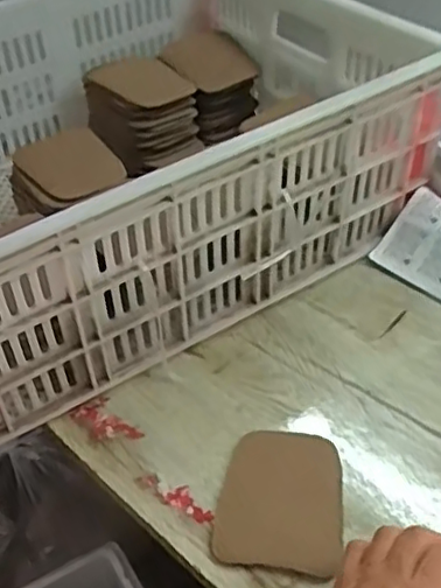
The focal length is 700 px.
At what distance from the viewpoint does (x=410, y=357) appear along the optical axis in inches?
24.92

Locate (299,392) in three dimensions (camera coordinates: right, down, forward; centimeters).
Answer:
(6.6, 8.6, 61.0)

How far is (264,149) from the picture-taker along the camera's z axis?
568mm

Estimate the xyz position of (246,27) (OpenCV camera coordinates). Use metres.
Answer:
(0.029, -0.336, 0.933)

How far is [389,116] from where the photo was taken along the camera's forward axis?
64.3cm

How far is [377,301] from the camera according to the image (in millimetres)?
694

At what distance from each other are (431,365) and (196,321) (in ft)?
0.686

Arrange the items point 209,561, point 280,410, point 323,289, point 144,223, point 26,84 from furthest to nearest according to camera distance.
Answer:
point 26,84 → point 323,289 → point 280,410 → point 144,223 → point 209,561

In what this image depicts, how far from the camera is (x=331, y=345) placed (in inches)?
25.73

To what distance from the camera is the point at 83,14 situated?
34.01 inches

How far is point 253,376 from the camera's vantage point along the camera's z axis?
2.049 ft

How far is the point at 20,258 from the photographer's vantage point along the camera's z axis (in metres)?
0.477

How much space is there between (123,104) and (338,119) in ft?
1.006

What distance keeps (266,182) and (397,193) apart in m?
0.185

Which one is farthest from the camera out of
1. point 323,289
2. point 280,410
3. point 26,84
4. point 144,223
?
point 26,84

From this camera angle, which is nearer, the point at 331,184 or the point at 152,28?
the point at 331,184

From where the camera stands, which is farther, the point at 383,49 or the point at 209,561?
the point at 383,49

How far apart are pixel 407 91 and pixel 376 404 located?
271 millimetres

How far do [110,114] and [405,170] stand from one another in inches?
13.01

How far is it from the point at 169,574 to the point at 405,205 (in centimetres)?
55.1

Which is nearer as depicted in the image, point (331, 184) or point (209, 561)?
point (209, 561)

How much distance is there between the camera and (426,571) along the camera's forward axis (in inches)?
15.57

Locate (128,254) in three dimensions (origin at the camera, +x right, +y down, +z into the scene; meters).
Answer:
(-0.074, -0.030, 0.552)
